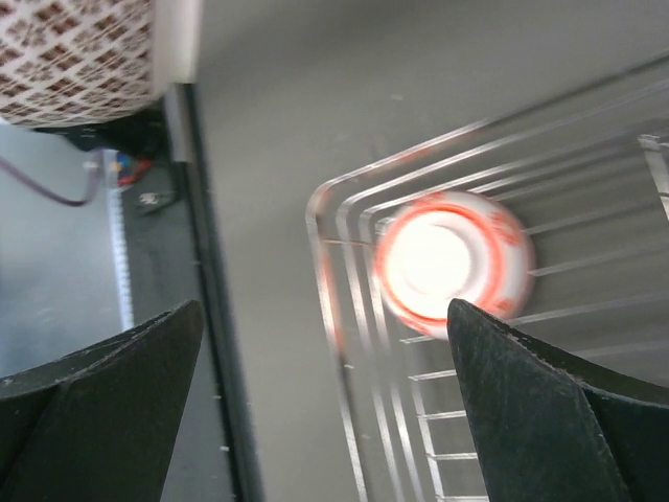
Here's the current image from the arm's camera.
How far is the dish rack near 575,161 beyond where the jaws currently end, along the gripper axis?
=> about 0.167 metres
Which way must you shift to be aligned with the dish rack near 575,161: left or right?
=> right
